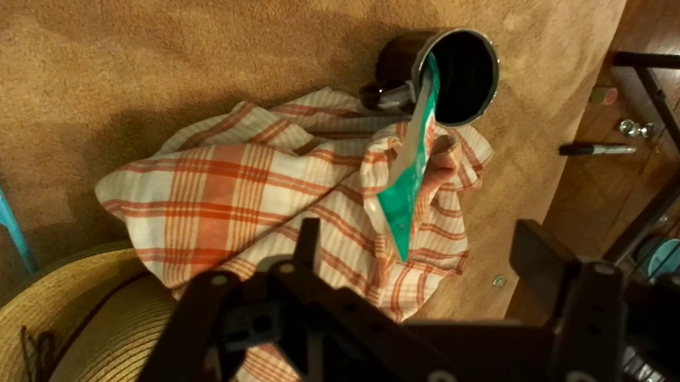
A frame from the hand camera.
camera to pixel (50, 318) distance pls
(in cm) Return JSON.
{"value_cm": 29.3}
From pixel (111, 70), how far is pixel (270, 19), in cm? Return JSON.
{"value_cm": 12.2}
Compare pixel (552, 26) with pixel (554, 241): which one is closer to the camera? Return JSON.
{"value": "pixel (554, 241)"}
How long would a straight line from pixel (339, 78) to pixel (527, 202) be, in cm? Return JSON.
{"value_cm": 29.2}
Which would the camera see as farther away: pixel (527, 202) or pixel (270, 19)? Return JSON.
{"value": "pixel (527, 202)"}
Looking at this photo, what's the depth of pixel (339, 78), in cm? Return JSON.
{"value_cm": 34.0}
